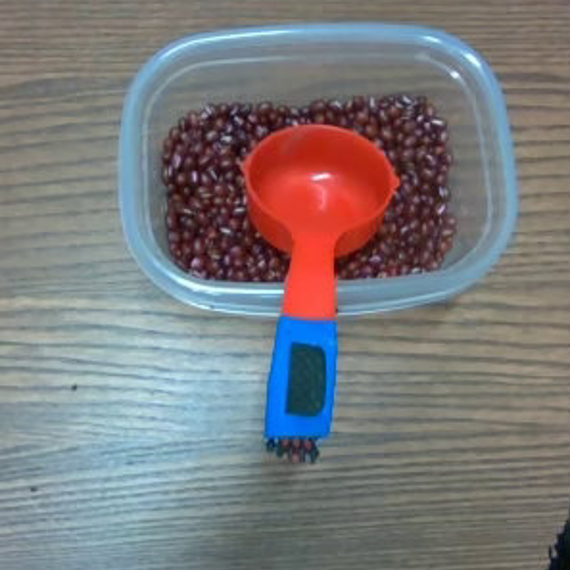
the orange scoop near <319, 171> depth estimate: 294 mm
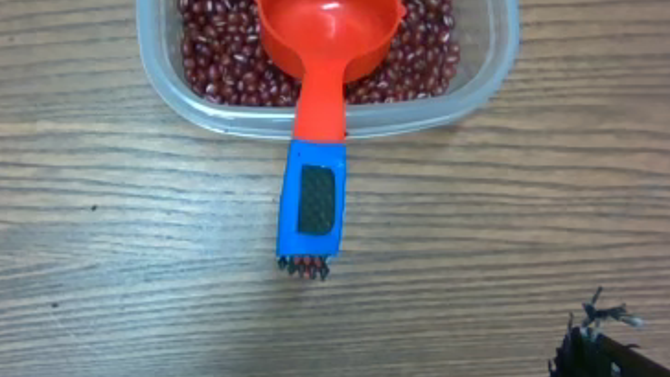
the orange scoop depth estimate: 294 mm
